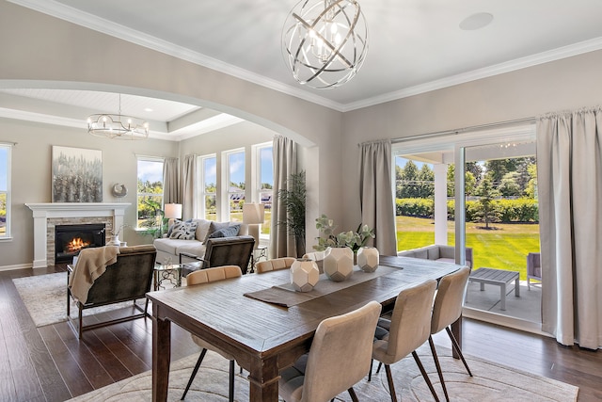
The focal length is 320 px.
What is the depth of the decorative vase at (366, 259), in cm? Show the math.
Edges: (367, 246), (367, 272)
Physical size ≈ 20.7 cm
Size in pixels = 272 − 246 = 26 px
Depth = focal length × physical size ÷ size in pixels = 320 × 20.7 ÷ 26 = 254.8 cm
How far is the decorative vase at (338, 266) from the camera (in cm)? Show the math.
Edges: (338, 247), (338, 282)
Physical size ≈ 23.9 cm
Size in pixels = 282 − 247 = 35 px
Depth = focal length × physical size ÷ size in pixels = 320 × 23.9 ÷ 35 = 218.5 cm
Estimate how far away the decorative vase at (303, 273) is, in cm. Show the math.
Edges: (304, 258), (304, 292)
Physical size ≈ 20.4 cm
Size in pixels = 292 − 258 = 34 px
Depth = focal length × physical size ÷ size in pixels = 320 × 20.4 ÷ 34 = 192.0 cm
